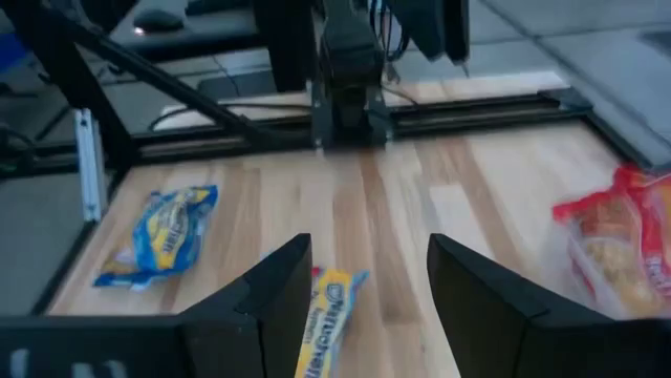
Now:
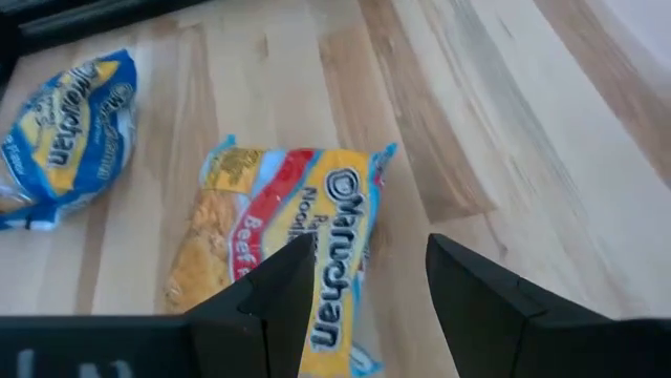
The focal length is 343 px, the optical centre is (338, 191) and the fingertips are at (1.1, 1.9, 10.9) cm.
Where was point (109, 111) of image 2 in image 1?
[195, 220]
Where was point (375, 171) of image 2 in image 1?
[354, 287]
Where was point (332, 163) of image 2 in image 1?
[330, 278]
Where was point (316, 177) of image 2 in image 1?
[320, 286]
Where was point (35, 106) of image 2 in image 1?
[159, 213]
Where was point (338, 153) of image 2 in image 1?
[334, 273]
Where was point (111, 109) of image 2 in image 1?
[196, 219]
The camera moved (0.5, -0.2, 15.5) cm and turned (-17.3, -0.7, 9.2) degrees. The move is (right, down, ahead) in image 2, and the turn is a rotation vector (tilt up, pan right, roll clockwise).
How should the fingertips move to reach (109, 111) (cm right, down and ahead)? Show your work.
Same point in image 1: (195, 220)
Lens distortion: small
Without the rotation = (195, 220) rotated by (17.3, 0.7, -9.2) degrees = (197, 138)
Parallax in x = 197 - 109 = 88 px
Pixels from centre = 197 - 338 = -141 px
Depth = (focal length * move right - pixels from centre * move ahead) / parallax = (343 * 0.5 - (-141) * 15.5) / 88 = (171.5 - (-2185.5)) / 88 = 2357 / 88 = 26.8 cm
Right of the camera ≈ -18.2 cm
Down from the camera ≈ -6.3 cm
From the fingertips = (right, down, depth) - fingertips = (-18.2, -6.3, 26.8) - (1.1, 1.9, 10.9) = (-19.3, -8.2, 15.9) cm
Would closing now pinch that exact spot? no
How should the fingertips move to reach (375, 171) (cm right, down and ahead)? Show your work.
Same point in image 1: (354, 287)
Lens distortion: small, but there's too little parallax to triangulate reliably
Estimated depth ≈ 19.1 cm
Right of the camera = (x - centre x) * depth / focal length = (375 - 338) * 19.1 / 343 = 2.1 cm
Down from the camera = (y - centre y) * depth / focal length = (171 - 191) * 19.1 / 343 = -1.1 cm
From the fingertips = (right, down, depth) - fingertips = (2.1, -1.1, 19.1) - (1.1, 1.9, 10.9) = (1.0, -3.0, 8.2) cm
Would closing now pinch that exact spot? no
